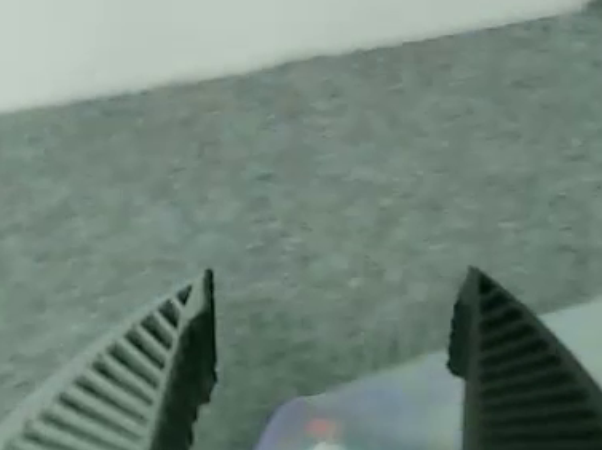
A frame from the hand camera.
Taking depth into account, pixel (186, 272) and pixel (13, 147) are 13.0 centimetres apart.
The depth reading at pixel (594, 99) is 52.6 centimetres.
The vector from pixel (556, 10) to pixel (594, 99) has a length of 11.3 centimetres.
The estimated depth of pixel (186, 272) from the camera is 36.8 centimetres.
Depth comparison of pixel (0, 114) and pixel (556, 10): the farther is pixel (556, 10).
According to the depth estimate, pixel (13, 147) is 40.3 centimetres from the camera.
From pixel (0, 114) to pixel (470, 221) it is 28.4 centimetres.
